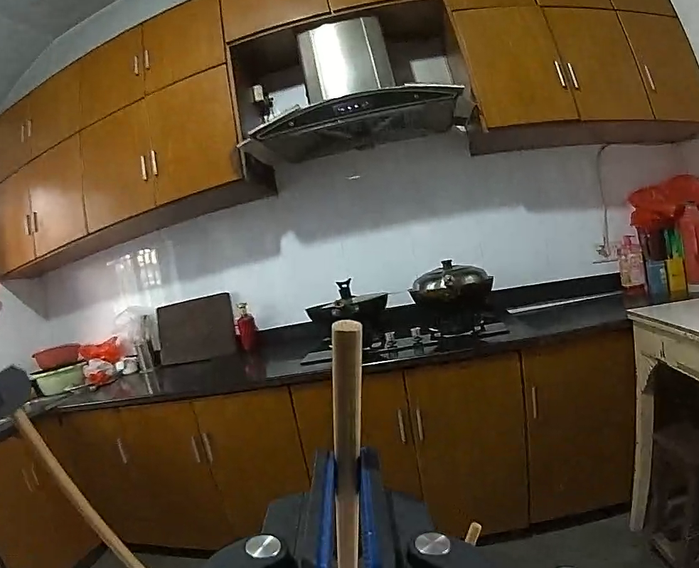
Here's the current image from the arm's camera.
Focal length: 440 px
Check whether the surface at 243,128 lies at a greater depth than the surface at 501,427.
yes
Check whether the surface at 609,507 lies at a greater depth than the surface at 619,235.
no
Check whether the surface at 95,144 lies at a greater depth than the surface at 560,61.
yes
Camera distance of the surface at 124,225?
about 6 feet
